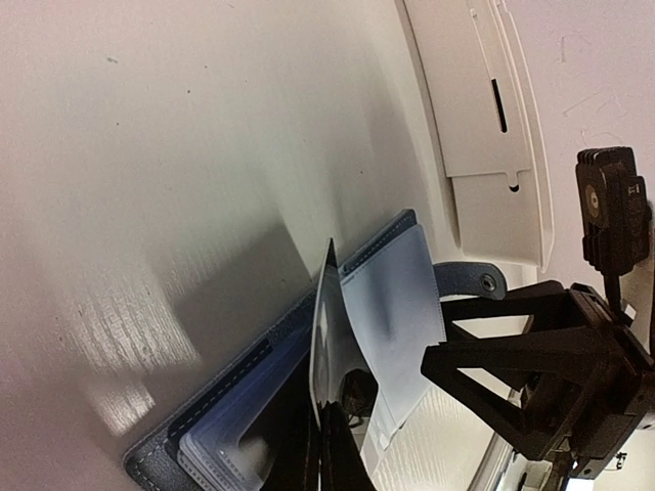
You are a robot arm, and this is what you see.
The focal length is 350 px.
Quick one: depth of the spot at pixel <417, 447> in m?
The camera is 0.189 metres from the spot at pixel <417, 447>.
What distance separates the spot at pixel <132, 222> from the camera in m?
Roughly 0.080 metres.
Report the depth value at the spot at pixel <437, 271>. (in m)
About 0.182 metres.
